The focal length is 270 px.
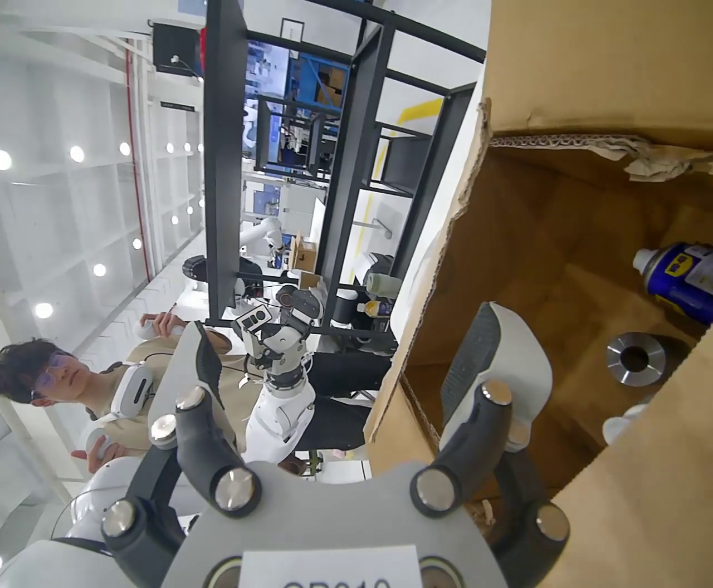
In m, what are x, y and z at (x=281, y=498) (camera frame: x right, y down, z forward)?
(-0.014, 0.043, 0.055)

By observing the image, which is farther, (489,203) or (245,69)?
(245,69)

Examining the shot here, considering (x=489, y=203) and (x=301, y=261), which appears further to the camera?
(x=301, y=261)

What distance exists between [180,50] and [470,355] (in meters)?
3.414

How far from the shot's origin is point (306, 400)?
499 millimetres

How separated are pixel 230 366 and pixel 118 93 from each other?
502.0 centimetres

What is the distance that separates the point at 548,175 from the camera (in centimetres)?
22.6

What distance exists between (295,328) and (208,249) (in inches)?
14.59

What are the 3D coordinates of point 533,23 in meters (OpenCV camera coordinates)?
(0.101, -0.147, 0.132)

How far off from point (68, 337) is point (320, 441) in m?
4.406

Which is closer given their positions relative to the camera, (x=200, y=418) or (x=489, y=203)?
(x=200, y=418)

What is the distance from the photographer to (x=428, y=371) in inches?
11.97

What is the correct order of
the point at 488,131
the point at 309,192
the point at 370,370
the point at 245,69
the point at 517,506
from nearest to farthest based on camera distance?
the point at 517,506
the point at 488,131
the point at 245,69
the point at 370,370
the point at 309,192

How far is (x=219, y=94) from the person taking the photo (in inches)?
20.97

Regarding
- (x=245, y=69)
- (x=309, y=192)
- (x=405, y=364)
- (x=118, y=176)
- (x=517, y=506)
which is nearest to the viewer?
(x=517, y=506)

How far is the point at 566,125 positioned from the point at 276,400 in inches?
19.85

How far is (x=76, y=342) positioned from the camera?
349.5cm

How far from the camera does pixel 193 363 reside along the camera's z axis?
0.311 feet

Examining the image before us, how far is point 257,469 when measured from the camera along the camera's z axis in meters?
0.061

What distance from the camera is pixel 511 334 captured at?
0.257ft

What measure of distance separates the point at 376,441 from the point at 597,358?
24.2cm

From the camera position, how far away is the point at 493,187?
22.5 cm

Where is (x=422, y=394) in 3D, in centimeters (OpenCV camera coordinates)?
(7.4, 10.8, 27.7)
